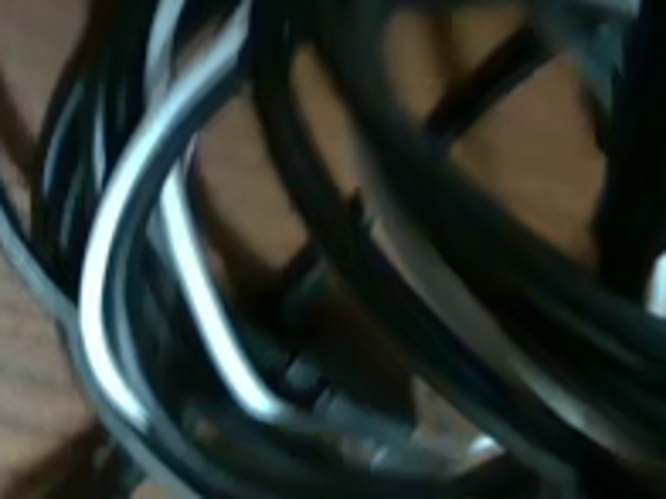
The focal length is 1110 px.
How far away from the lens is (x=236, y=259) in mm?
173

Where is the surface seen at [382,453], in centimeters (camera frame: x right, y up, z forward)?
(0.6, -3.1, 18.0)

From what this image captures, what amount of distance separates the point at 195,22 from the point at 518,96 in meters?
0.062

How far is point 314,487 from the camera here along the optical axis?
17.3 centimetres

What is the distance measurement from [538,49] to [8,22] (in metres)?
0.081

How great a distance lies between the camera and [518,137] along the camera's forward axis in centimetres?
18.7

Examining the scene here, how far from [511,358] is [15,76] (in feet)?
0.258

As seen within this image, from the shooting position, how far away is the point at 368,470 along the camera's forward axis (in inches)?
7.04

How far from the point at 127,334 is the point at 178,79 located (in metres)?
0.035

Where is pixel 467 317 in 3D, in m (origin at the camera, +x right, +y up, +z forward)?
(0.011, -0.006, 0.103)

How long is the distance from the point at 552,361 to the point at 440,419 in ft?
0.268

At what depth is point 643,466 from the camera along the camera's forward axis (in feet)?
0.345

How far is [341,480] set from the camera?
17.6 centimetres

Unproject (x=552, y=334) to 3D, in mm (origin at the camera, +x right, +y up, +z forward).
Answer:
(18, -7, 103)

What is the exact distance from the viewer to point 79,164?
0.146m

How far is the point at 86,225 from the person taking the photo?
0.146m

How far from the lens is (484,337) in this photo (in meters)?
0.104
